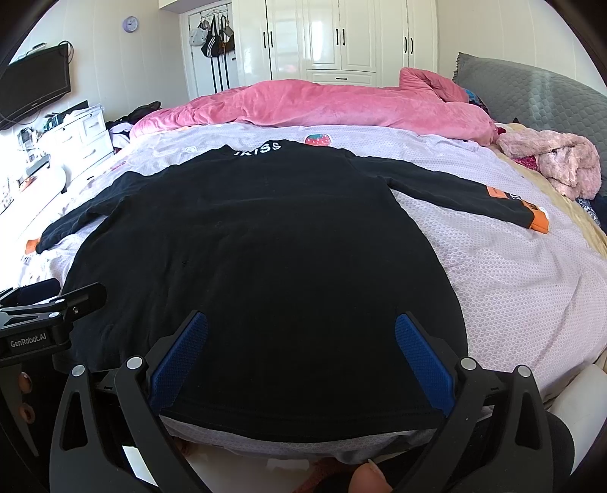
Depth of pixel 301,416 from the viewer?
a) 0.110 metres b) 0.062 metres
a
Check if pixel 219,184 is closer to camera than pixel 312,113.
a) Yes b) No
a
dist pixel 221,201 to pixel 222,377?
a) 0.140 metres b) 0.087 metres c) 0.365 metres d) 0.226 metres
d
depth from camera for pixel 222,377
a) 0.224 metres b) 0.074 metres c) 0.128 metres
c
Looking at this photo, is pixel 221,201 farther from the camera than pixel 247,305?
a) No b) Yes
b
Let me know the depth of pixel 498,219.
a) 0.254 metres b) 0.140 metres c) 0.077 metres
a
